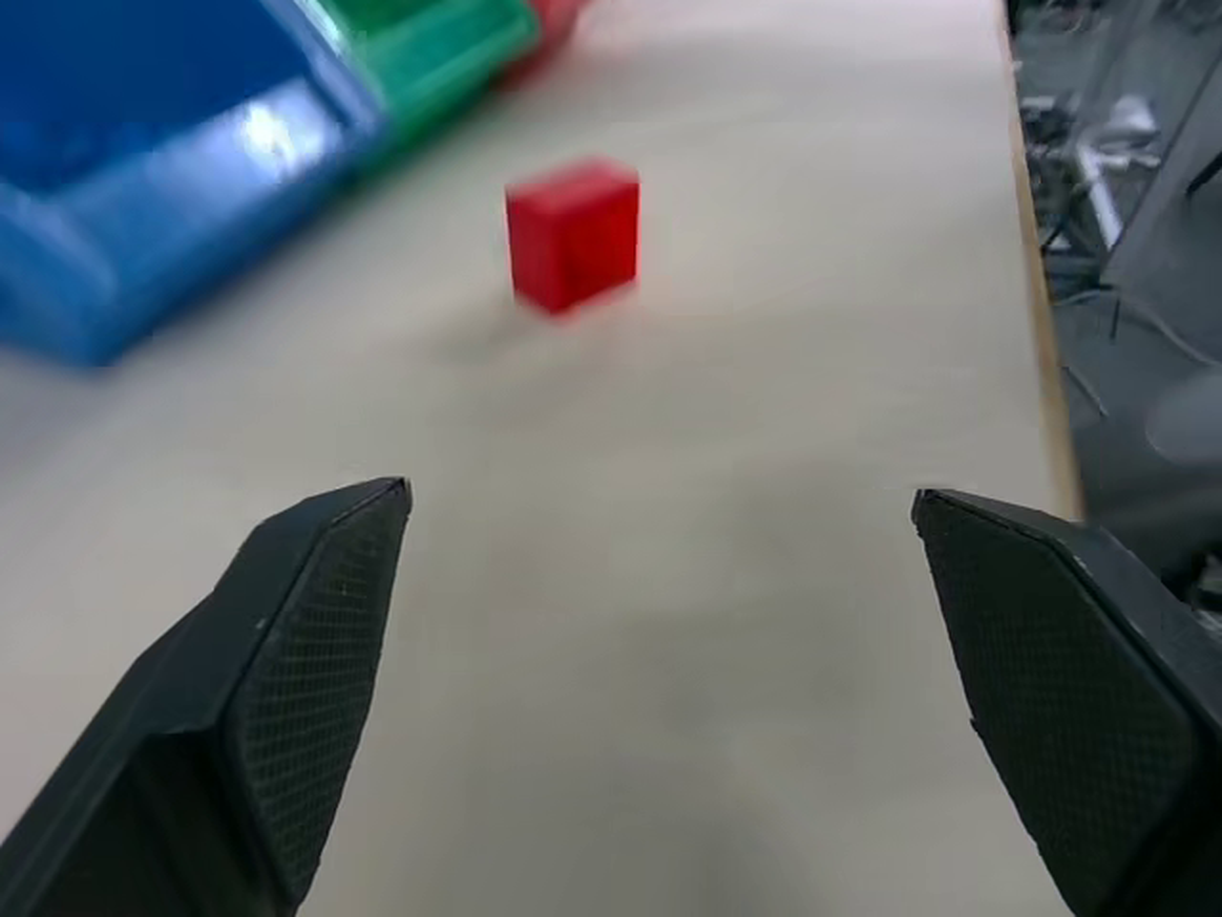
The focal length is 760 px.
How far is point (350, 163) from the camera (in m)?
0.22
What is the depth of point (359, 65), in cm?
22.9
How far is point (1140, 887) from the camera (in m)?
0.06
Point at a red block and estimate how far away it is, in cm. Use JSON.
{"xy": [575, 218], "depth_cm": 19.4}
